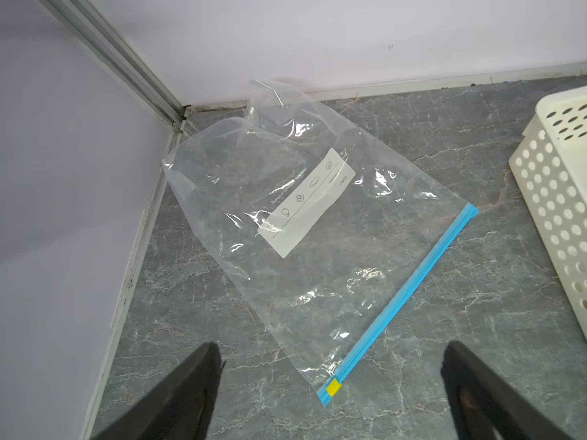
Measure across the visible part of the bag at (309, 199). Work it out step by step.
Actual span ≈ 26.6 cm
Opposite edges: (239, 289), (363, 130)
Span in pixels = √((363 − 239)² + (289 − 130)²) = 202 px
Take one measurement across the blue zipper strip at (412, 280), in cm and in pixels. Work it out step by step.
Actual span ≈ 26.6 cm
Opposite edges: (320, 399), (472, 205)
Span in pixels = √((472 − 320)² + (399 − 205)²) = 246 px
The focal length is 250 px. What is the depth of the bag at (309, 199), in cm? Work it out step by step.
Depth = focal length × actual span ÷ span in pixels = 250 × 26.6 ÷ 202 = 32.9 cm
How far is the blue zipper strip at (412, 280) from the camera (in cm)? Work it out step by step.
Depth = focal length × actual span ÷ span in pixels = 250 × 26.6 ÷ 246 = 27.0 cm
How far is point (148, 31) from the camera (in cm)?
36.2
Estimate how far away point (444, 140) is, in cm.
33.5
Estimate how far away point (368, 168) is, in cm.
33.9
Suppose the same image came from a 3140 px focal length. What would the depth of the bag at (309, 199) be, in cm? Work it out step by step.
Depth = focal length × actual span ÷ span in pixels = 3140 × 26.6 ÷ 202 = 413.5 cm
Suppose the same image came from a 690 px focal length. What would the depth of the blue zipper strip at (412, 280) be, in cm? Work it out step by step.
Depth = focal length × actual span ÷ span in pixels = 690 × 26.6 ÷ 246 = 74.6 cm
